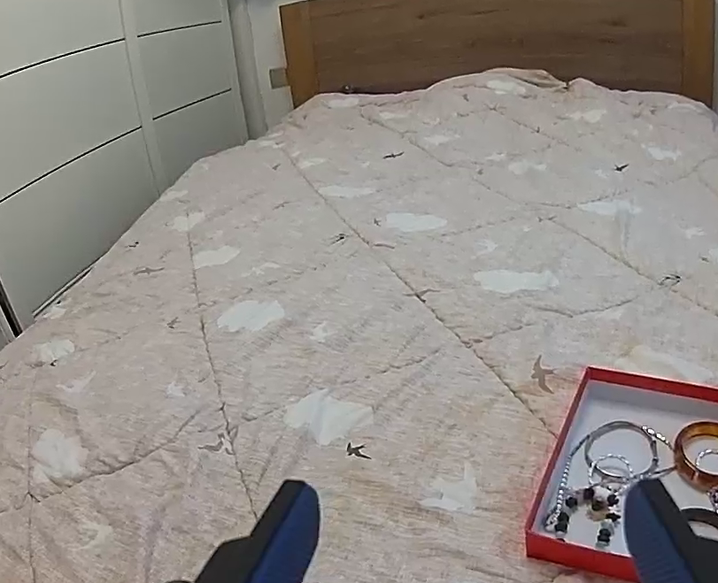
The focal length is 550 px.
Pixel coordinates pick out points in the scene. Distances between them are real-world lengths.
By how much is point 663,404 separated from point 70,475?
651 millimetres

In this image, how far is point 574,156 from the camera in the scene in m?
1.144

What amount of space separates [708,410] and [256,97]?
2.171 m

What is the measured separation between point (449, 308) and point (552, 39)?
1.408 metres

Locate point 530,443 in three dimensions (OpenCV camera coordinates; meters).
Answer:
(0.156, 0.141, 0.470)

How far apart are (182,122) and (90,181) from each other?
1.679ft

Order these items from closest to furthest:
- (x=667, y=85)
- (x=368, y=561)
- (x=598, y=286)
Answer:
(x=368, y=561)
(x=598, y=286)
(x=667, y=85)

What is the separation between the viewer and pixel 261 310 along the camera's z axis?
30.54 inches

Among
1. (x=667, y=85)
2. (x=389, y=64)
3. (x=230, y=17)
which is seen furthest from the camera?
(x=230, y=17)

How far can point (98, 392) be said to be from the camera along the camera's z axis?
2.166 ft

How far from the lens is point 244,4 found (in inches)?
79.83

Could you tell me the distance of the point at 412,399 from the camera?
551mm

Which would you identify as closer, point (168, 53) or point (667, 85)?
point (667, 85)

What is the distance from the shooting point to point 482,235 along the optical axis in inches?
34.65

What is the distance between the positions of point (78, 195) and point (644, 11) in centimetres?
185.9

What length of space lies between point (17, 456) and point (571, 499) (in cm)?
66.0

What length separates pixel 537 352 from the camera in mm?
576

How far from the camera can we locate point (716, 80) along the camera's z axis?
5.029ft

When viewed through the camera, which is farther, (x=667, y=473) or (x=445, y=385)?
(x=445, y=385)

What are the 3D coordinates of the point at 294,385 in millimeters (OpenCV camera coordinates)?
(-75, 105, 611)

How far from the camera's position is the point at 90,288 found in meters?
1.005

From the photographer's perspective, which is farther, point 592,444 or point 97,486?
point 97,486

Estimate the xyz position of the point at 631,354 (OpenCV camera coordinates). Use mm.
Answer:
(299, 67, 544)
